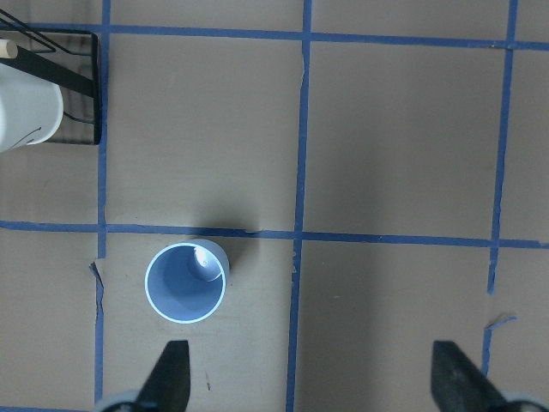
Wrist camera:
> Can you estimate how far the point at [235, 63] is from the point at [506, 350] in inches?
19.1 inches.
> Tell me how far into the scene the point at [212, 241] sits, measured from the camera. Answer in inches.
18.8 inches.
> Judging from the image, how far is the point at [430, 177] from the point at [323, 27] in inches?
8.7 inches.
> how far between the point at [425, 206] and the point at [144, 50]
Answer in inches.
15.2 inches.
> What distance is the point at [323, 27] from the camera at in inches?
18.7 inches.
